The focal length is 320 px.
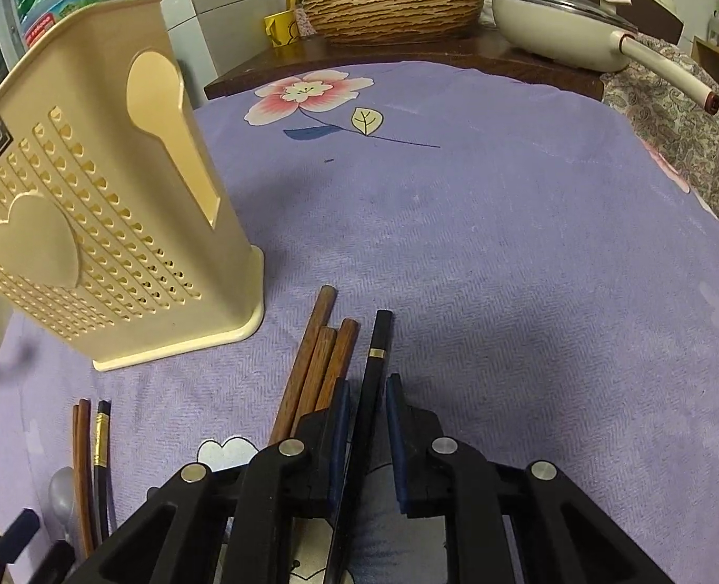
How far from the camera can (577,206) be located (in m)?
0.16

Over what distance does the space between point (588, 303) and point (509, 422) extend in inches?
2.77

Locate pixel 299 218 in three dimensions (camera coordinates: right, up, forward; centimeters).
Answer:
(-3.8, 4.6, 19.6)

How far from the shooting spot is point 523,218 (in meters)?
0.16

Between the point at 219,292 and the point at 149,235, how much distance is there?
43 mm

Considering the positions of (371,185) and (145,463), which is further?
(371,185)

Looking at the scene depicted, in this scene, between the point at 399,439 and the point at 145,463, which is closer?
the point at 399,439

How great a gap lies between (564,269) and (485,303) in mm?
49

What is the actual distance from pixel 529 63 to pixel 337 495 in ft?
1.91

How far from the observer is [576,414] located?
10.0cm

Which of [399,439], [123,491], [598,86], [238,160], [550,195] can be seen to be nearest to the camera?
[399,439]

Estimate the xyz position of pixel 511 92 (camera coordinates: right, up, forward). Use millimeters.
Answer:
(157, 212, 266)

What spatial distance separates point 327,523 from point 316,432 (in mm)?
49

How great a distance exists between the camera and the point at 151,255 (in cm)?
10.1

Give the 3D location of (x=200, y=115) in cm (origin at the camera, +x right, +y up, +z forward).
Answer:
(-21.8, 24.3, 35.6)

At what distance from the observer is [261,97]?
1.139 feet

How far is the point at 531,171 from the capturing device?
18.5 cm

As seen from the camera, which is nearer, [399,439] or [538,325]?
[399,439]

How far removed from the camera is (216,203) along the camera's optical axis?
13.1 centimetres

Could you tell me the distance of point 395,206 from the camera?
0.19 meters

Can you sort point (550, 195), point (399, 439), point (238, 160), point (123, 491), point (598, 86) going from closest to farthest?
1. point (399, 439)
2. point (123, 491)
3. point (550, 195)
4. point (238, 160)
5. point (598, 86)

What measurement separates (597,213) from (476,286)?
0.10 meters

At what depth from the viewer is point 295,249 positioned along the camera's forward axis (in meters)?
0.18
